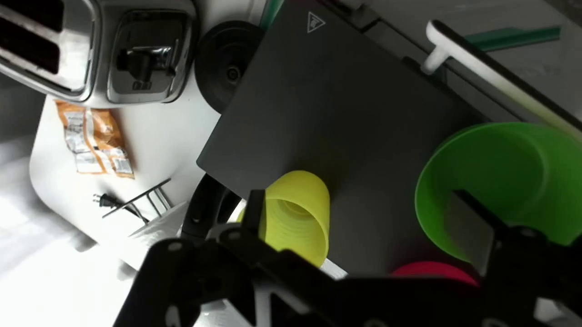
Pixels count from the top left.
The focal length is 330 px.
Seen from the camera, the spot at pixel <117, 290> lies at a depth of 76.2 centimeters.
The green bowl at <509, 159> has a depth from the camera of 27.8 centimeters.
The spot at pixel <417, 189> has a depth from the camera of 25.6 centimeters.
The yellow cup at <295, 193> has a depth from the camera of 26.6 centimeters.
